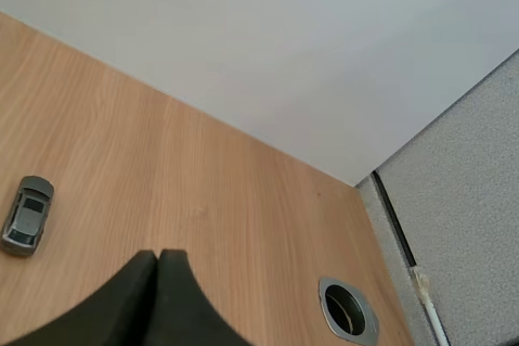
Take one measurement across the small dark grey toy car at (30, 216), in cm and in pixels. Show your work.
Actual size: about 2.5 cm
Endpoints: (10, 210), (45, 222)
Apparent size = sqrt((45 - 10)^2 + (222 - 210)^2) = 37 px
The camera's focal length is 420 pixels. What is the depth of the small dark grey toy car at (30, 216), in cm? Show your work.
Distance from the camera = focal length * actual size / apparent size = 420 * 2.5 / 37 = 28.4 cm
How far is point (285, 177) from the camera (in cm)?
55.7
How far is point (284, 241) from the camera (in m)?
0.47
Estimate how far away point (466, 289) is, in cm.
45.0
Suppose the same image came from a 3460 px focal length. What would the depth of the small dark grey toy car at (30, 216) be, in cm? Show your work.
Distance from the camera = focal length * actual size / apparent size = 3460 * 2.5 / 37 = 233.8 cm
